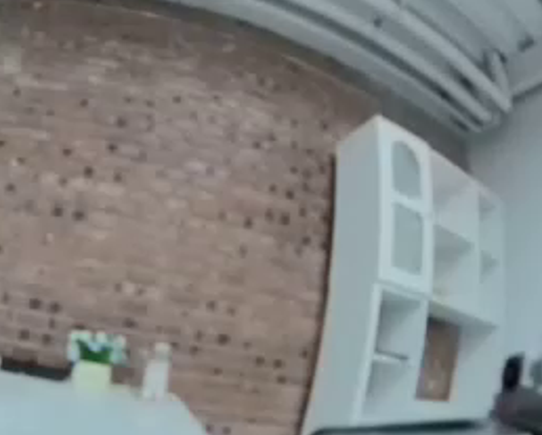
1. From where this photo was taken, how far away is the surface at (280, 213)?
Around 1391 mm.
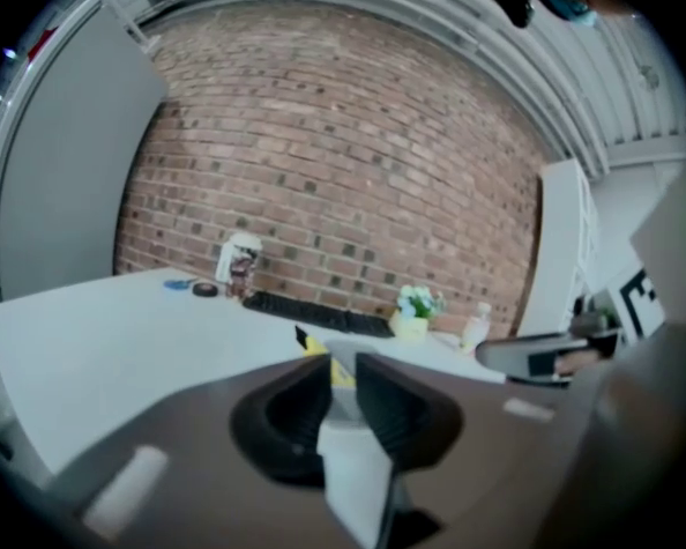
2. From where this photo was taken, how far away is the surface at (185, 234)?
Around 483 mm.
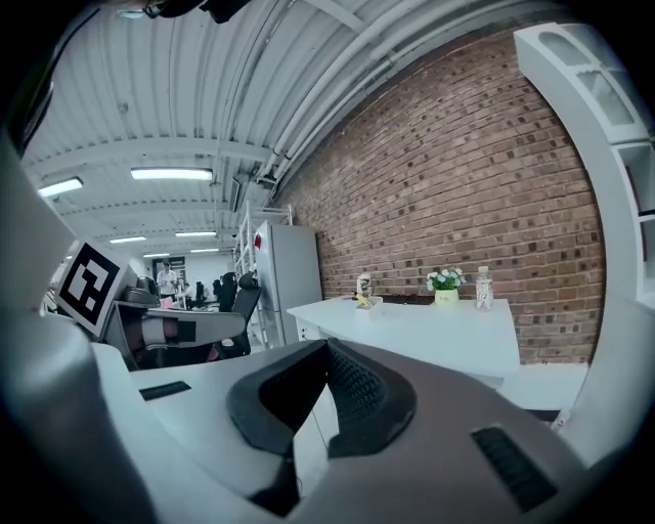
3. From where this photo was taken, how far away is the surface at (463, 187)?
Around 626 mm.
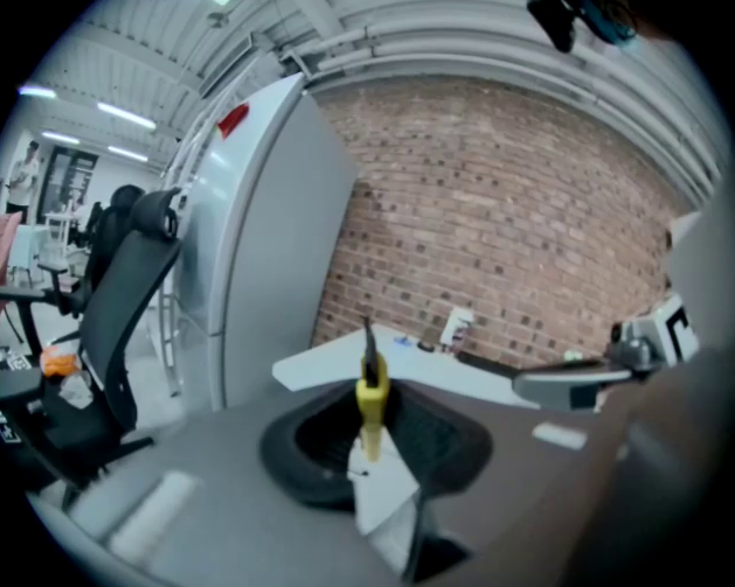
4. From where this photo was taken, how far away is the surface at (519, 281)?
Around 606 mm.
